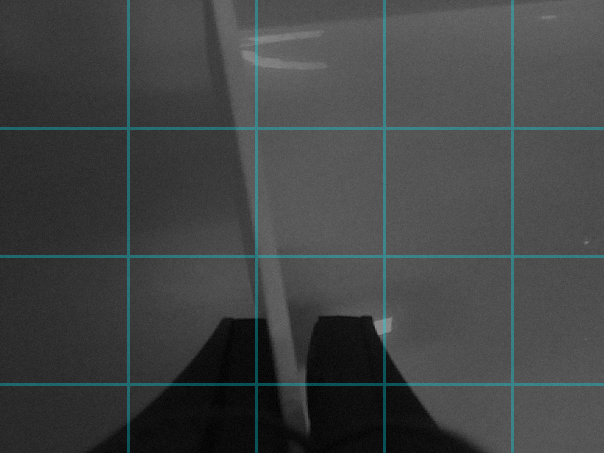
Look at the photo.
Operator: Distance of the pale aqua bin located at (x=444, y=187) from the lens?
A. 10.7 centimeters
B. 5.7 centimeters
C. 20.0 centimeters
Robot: C
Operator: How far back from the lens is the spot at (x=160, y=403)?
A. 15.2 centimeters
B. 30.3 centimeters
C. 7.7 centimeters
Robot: C
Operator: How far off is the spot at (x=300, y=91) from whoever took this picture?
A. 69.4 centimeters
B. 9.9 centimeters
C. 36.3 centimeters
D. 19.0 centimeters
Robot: D
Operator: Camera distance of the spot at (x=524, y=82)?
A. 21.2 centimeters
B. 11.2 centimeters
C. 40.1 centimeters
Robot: A
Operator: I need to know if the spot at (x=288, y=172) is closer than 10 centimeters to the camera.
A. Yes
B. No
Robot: B
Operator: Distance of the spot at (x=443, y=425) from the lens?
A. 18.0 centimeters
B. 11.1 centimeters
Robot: A
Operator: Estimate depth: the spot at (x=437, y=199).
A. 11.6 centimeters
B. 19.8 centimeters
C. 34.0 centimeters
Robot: B
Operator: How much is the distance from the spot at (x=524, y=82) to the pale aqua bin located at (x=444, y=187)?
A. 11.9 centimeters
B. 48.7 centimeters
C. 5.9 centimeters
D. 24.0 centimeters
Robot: C
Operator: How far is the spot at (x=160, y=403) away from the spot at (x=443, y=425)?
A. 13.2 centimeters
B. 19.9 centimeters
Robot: A
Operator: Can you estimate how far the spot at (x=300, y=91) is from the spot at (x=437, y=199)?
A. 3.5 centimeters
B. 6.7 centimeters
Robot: B
